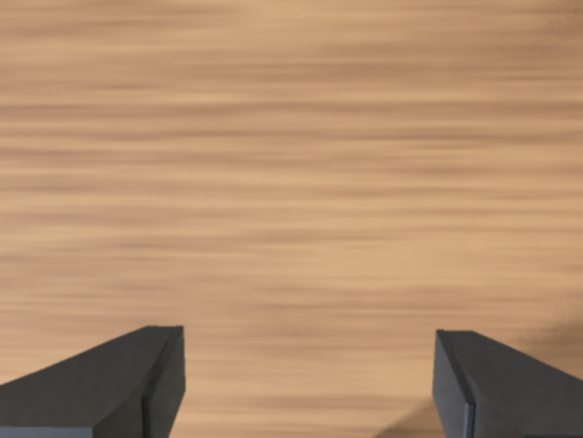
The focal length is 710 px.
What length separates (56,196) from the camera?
261 millimetres

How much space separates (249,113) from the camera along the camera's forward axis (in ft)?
0.809

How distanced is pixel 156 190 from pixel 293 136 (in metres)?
0.053

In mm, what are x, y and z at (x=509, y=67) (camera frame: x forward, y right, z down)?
(235, 72, -50)

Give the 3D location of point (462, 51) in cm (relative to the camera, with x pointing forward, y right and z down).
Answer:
(23.5, 5.6, -5.5)

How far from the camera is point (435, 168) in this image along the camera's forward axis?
0.806 feet

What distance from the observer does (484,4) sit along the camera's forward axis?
0.230m

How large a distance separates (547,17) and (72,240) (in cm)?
18.2

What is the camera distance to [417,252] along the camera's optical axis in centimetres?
25.4

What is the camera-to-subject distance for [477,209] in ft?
0.813

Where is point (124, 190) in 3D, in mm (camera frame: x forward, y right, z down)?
(258, -60, -10)

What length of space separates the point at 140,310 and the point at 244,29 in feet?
0.361

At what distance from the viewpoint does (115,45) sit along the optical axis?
245 millimetres

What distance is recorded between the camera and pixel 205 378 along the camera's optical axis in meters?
0.274

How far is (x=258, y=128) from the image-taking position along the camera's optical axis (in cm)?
24.8

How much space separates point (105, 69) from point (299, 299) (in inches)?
4.17

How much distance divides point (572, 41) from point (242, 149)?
0.379 feet
